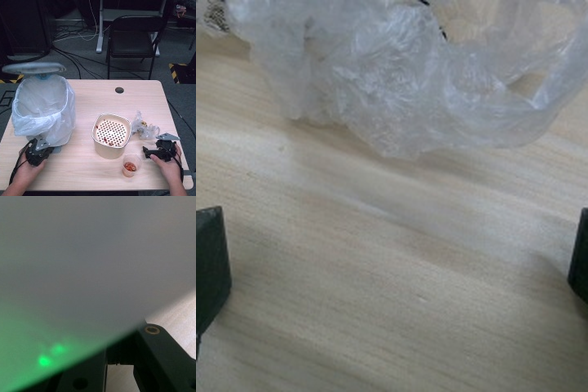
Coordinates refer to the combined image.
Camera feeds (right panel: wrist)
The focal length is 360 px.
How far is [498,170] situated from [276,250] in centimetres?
7.4

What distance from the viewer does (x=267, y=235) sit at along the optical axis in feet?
0.33

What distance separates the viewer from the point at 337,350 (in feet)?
0.29

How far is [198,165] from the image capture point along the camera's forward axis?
0.364ft

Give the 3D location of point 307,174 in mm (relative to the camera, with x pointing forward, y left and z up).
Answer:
(112, 27, 7)

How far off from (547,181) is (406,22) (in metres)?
0.07

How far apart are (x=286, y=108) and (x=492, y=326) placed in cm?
8.7

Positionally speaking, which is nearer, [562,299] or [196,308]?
[196,308]

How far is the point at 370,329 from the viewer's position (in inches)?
3.64

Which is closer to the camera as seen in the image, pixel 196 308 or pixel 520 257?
pixel 196 308

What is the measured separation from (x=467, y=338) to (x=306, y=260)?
0.05 metres

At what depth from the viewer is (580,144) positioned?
12.4 centimetres

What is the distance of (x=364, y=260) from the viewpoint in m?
0.10

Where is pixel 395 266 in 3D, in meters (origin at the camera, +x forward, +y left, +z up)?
(0.100, -0.001, -0.020)

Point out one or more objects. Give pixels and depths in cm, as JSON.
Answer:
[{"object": "wrapper", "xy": [404, 74], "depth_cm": 9.3}]

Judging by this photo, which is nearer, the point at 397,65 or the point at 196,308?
the point at 196,308

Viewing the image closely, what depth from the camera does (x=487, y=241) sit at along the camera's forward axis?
10.6 cm

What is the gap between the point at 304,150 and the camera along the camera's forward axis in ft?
0.38
